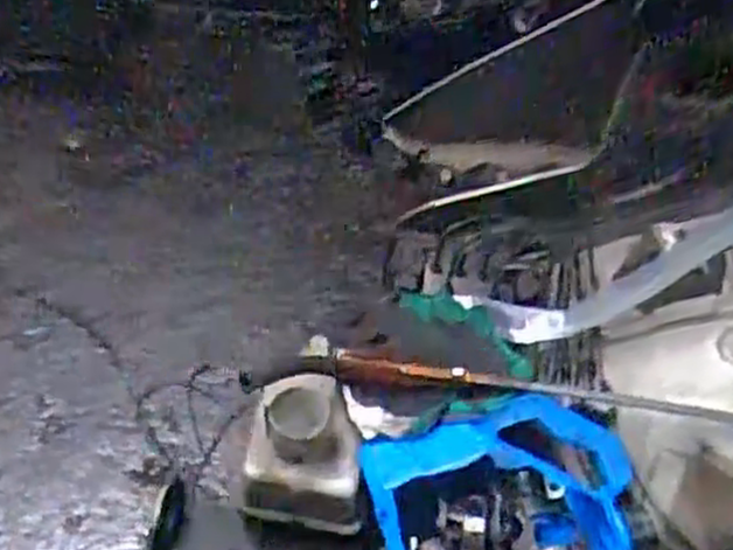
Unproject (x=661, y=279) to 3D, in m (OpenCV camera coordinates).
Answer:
(0.261, 0.003, 0.822)

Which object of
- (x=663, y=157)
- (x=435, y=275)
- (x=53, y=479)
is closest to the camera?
(x=663, y=157)

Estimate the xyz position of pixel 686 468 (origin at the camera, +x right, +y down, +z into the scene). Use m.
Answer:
(0.275, 0.168, 0.805)

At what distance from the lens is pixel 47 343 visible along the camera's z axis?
1.47m

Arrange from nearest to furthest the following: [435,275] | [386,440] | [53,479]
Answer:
[386,440], [435,275], [53,479]

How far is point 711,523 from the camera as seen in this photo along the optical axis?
80.0 cm

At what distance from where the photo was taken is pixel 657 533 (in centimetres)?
76.8

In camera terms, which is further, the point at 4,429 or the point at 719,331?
the point at 4,429

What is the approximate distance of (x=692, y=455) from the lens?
806mm

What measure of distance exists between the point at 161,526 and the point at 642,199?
562 millimetres

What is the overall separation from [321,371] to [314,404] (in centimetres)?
3.0

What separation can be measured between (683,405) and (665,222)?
0.17m

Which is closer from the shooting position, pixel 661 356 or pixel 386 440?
pixel 386 440

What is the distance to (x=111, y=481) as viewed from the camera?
145.0 cm

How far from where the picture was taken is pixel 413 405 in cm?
76.7

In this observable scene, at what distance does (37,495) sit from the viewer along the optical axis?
4.629 ft

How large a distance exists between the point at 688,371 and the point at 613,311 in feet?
0.27

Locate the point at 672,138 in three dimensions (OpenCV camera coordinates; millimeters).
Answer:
(269, -123, 810)

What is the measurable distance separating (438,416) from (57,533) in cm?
88.4

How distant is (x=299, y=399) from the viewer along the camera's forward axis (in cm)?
77.2

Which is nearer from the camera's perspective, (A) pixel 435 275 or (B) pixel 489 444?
(B) pixel 489 444

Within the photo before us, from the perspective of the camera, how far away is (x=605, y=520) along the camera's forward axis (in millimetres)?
766

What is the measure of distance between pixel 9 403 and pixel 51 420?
0.256ft
